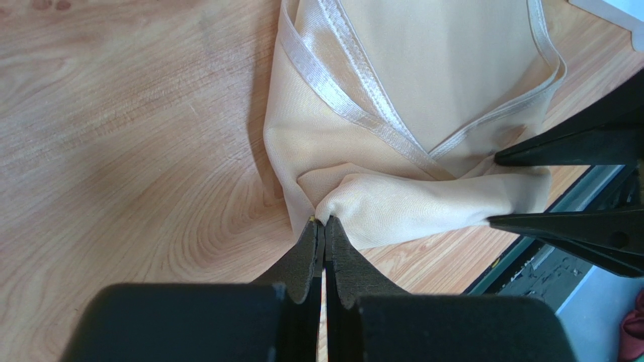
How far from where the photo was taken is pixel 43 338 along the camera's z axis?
123mm

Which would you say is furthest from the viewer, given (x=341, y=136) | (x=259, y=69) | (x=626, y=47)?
(x=626, y=47)

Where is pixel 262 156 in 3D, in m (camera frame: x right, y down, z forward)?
(-0.030, -0.013, 0.152)

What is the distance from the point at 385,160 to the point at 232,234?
9.5 cm

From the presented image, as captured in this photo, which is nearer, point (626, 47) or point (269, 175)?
point (269, 175)

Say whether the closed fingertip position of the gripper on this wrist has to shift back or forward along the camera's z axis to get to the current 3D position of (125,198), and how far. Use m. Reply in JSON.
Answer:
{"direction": "back", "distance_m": 0.023}

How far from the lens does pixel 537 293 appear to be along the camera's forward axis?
0.350 m

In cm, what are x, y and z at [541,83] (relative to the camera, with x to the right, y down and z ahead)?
(15.7, -7.4, 23.7)

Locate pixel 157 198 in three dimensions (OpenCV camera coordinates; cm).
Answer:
(-6.9, 0.6, 13.2)

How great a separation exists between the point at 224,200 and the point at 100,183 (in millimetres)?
47

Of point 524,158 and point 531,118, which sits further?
point 531,118

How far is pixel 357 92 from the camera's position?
0.171m

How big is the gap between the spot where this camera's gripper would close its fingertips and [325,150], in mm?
41

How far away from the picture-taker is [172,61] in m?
0.123

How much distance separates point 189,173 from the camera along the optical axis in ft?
0.448

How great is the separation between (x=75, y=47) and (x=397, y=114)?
0.485ft

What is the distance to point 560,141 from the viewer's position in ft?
0.622

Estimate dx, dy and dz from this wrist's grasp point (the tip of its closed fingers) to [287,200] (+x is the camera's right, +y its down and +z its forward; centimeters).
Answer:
(-1.8, -1.1, 1.1)

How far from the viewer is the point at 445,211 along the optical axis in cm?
18.0

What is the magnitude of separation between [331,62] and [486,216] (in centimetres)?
13.3

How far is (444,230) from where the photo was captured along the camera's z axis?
19.0 cm

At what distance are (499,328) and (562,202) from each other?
389 mm

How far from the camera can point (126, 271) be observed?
0.132 m

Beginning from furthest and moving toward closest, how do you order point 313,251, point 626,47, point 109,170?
point 626,47, point 109,170, point 313,251

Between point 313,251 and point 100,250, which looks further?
point 100,250

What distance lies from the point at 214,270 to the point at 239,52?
9.9cm

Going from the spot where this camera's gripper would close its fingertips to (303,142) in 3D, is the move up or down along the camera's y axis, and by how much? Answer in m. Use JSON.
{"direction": "up", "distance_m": 0.039}
